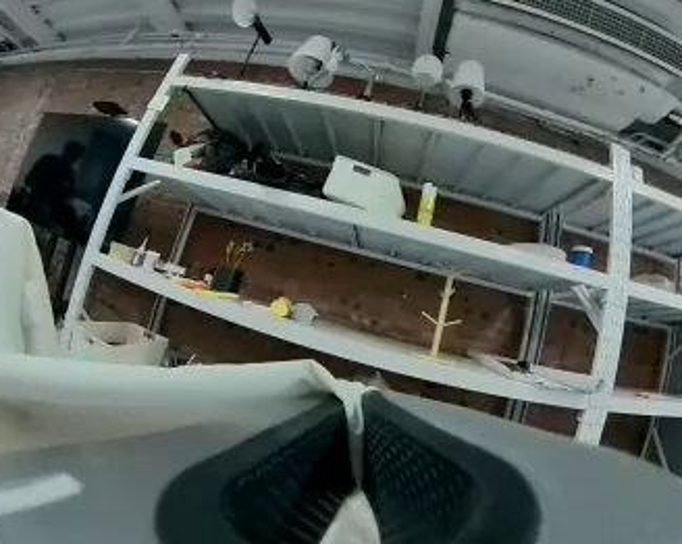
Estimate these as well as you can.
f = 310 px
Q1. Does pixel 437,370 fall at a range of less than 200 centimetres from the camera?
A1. Yes

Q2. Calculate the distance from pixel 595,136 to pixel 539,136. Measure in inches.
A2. 13.7 inches

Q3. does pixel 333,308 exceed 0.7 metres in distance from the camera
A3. Yes

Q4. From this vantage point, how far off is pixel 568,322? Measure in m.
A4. 1.443 metres

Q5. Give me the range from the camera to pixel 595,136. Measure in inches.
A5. 56.0 inches

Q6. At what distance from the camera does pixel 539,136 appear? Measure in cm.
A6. 159.8 centimetres

